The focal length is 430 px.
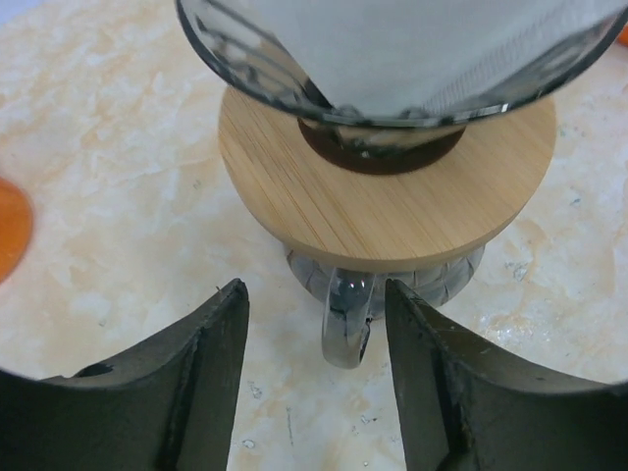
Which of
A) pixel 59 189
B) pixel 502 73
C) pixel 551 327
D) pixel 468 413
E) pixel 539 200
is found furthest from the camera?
pixel 59 189

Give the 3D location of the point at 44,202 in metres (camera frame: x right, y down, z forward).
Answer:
(-0.181, -0.022, 0.284)

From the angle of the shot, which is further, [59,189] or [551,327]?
[59,189]

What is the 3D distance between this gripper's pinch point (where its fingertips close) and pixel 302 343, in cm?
8.7

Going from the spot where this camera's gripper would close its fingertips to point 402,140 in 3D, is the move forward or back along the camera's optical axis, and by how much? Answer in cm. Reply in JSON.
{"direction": "back", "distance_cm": 2.3}

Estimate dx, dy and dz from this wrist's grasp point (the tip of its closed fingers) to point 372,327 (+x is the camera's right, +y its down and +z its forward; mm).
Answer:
(30, 30, 77)

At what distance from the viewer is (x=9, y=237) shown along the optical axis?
10.18 inches

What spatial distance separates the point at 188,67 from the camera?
1.059ft

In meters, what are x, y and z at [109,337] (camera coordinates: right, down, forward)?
(-0.116, 0.058, 0.240)

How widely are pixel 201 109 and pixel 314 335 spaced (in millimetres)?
181

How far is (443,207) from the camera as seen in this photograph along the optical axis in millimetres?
132

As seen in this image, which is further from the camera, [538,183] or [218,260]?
[218,260]

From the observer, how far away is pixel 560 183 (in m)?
0.25

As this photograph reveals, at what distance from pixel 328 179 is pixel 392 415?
13.0 cm

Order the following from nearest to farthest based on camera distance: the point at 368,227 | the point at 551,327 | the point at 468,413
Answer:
the point at 468,413 → the point at 368,227 → the point at 551,327

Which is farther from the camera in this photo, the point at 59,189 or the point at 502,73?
the point at 59,189

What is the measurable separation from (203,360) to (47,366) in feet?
0.66

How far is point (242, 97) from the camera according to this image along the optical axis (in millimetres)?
161

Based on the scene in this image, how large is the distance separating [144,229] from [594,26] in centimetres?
24.7

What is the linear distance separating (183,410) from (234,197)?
0.668ft

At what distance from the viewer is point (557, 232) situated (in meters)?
0.24

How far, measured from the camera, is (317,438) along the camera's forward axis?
206mm

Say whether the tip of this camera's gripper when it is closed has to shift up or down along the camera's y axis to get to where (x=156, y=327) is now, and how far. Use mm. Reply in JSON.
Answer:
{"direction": "down", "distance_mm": 32}

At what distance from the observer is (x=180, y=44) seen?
0.33m

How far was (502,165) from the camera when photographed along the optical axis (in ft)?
0.45

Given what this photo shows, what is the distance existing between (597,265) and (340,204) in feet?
0.57

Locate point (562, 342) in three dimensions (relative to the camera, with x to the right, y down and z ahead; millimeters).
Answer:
(126, 55, 213)
